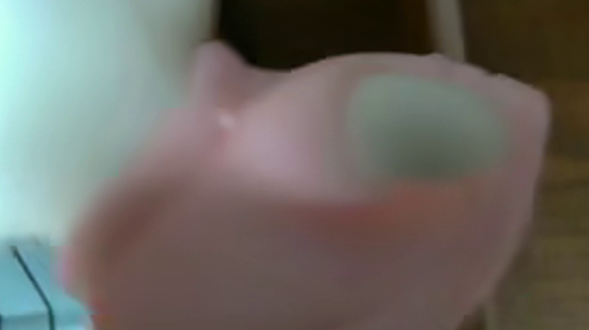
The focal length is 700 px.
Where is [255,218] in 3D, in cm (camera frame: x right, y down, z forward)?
(-0.5, 0.6, 8.2)

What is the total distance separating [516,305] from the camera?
186 millimetres

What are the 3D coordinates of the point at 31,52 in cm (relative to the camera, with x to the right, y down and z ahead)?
(-3.3, -1.4, 8.6)

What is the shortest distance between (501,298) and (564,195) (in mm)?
31

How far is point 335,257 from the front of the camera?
0.080m

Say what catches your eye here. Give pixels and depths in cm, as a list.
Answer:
- pink-and-white toy (85, 106): 8.7 cm

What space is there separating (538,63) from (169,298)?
5.47 inches

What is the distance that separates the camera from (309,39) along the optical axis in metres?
0.193

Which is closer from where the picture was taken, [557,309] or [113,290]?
[113,290]

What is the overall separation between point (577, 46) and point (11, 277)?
150mm

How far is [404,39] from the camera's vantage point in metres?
0.190

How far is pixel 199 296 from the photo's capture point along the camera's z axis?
0.082 m

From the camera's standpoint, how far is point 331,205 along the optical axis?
8.1 cm

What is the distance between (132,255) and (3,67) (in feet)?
0.095

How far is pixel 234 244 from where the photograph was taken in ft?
0.270

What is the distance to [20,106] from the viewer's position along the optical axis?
0.086 metres
